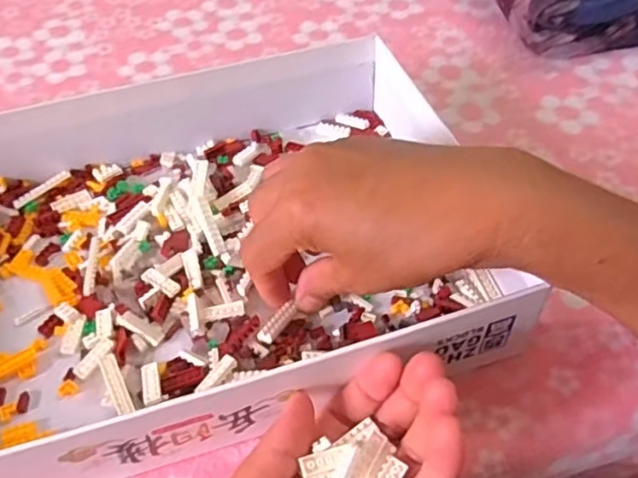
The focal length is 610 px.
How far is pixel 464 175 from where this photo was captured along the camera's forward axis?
0.244 meters

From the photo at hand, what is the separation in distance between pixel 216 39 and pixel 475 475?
0.417 m

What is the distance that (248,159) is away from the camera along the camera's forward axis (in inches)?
16.71

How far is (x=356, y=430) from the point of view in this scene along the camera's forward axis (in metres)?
0.263

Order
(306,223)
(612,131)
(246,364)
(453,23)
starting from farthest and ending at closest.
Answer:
(453,23)
(612,131)
(246,364)
(306,223)

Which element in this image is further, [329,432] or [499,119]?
[499,119]

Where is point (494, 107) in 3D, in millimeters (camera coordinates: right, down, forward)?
(131, -95, 462)

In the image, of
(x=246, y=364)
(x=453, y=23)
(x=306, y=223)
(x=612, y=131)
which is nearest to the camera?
(x=306, y=223)

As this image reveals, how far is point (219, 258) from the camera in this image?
35.6 cm

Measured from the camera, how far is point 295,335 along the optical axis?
0.326 m

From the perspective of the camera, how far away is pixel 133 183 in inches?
16.23

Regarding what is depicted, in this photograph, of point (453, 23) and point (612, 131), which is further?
point (453, 23)

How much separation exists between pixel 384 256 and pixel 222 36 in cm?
35.6

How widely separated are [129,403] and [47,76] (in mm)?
327

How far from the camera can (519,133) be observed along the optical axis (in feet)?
1.444

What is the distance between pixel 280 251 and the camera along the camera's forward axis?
0.284 metres

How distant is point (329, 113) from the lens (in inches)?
17.79

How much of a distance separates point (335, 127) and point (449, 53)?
137 mm

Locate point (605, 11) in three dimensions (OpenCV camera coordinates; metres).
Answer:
(0.213, -0.167, 0.467)

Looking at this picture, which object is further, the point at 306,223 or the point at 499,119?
the point at 499,119

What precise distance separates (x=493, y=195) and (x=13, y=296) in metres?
0.275

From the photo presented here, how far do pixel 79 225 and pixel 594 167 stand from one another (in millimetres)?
339

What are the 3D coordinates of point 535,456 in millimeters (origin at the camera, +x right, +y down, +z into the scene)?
(106, 107, 289)
